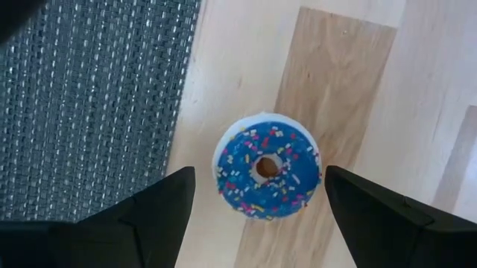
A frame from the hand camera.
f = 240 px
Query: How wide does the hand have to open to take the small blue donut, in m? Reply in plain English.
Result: Maybe 0.043 m.
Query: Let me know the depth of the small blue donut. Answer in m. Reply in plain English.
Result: About 0.106 m from the camera.
